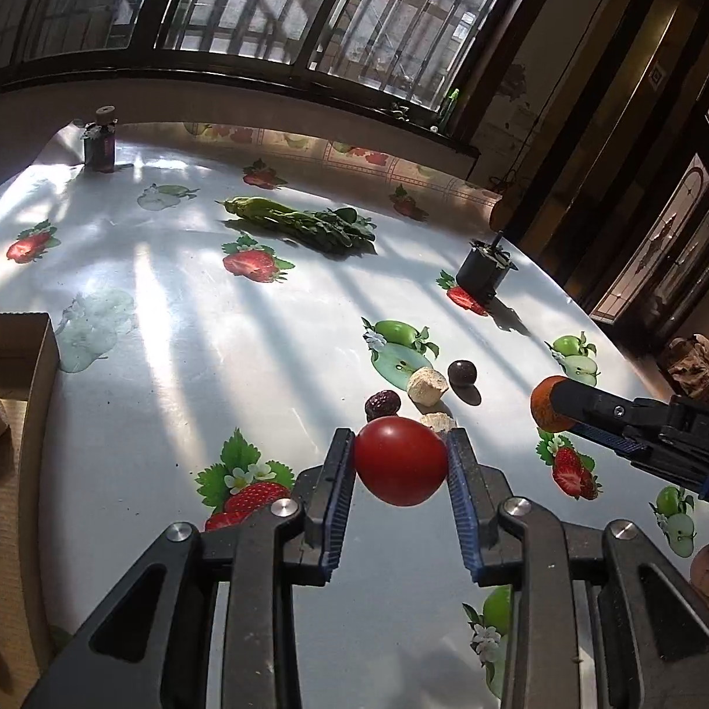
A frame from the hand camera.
the red tomato at pixel x=400, y=460 width: 31 mm
depth of the red tomato at pixel x=400, y=460: 106 mm
